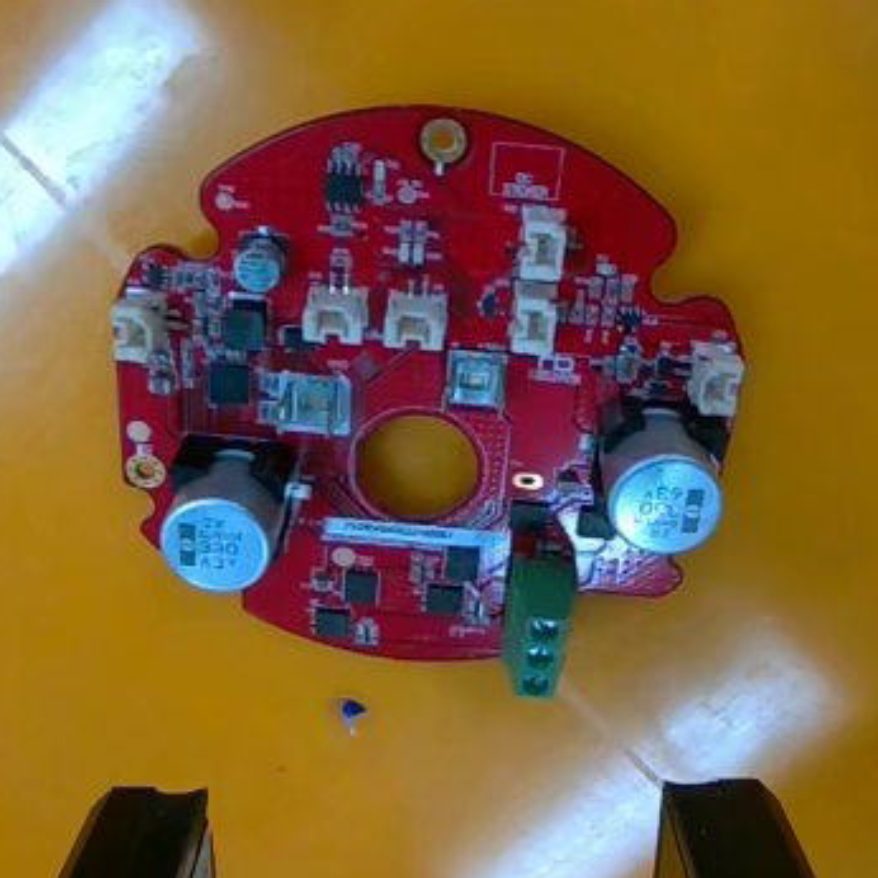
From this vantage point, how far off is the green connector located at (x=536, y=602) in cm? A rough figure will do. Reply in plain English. The camera is 15cm from the green connector located at (x=536, y=602).
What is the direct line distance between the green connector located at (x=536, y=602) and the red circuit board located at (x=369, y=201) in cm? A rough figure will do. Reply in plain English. They're about 6cm apart.
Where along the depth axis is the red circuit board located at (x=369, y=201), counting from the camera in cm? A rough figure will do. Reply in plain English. Approximately 14cm.
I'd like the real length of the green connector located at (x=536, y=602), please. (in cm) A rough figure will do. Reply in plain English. Looks like 2cm.
